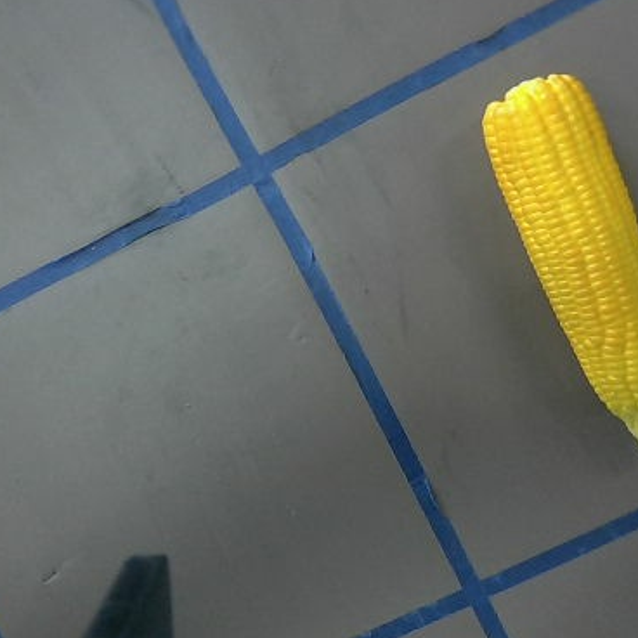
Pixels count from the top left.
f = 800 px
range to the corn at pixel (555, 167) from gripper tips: 23cm
